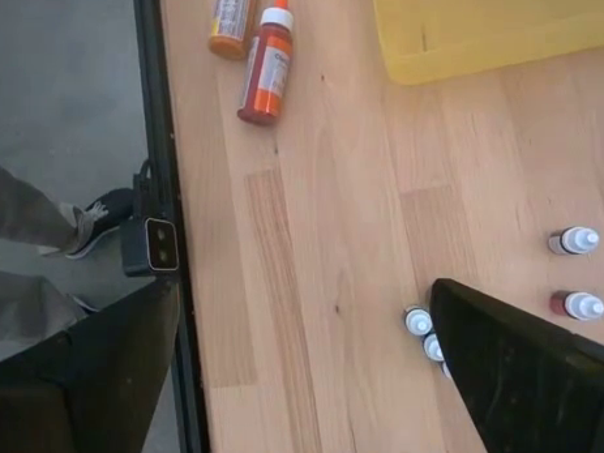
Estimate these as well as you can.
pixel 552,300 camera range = 319 mm
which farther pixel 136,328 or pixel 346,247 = pixel 346,247
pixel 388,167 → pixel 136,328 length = 305 mm
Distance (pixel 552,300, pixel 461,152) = 128 mm
